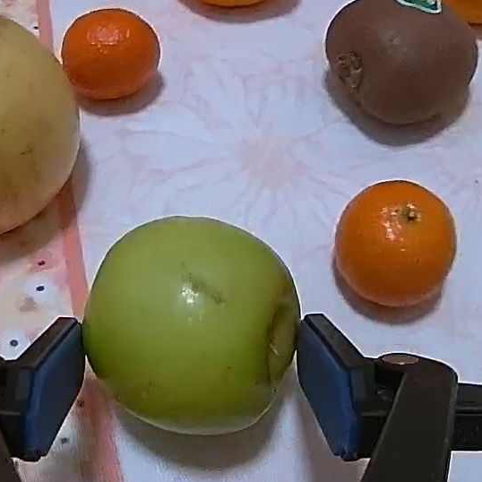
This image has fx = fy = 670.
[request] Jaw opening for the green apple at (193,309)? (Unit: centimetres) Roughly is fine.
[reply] Around 5 cm, I'd say.
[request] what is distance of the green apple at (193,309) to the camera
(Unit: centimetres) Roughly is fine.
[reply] 13 cm or so.
